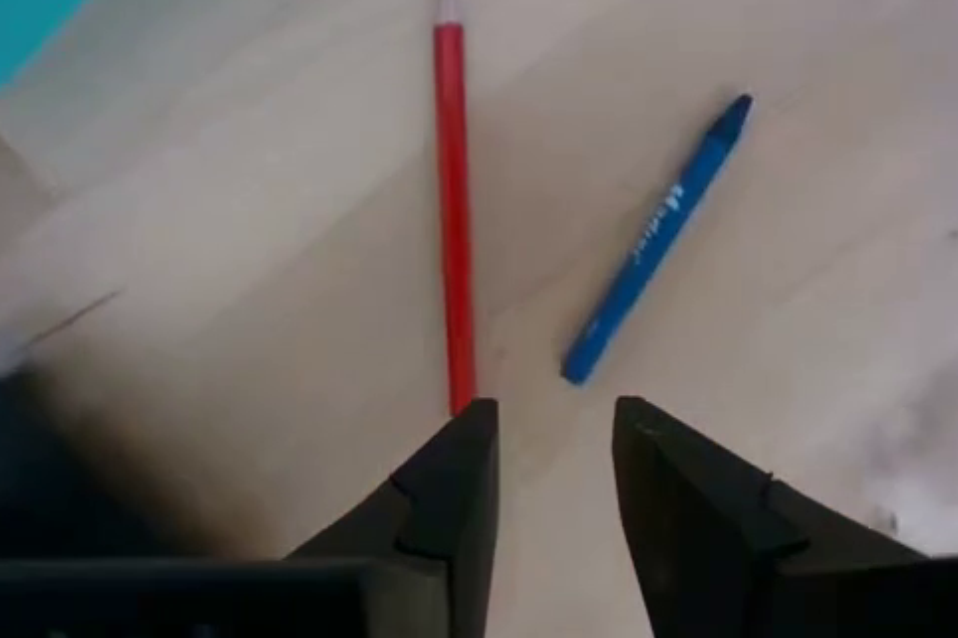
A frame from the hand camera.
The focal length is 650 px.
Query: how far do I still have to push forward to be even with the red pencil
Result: roughly 7.3 cm
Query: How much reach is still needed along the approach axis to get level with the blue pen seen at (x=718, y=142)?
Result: roughly 7.4 cm
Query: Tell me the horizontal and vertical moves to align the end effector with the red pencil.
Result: 2.1 cm left; 6.9 cm up
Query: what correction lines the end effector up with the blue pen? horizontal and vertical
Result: 4.7 cm right; 4.2 cm up
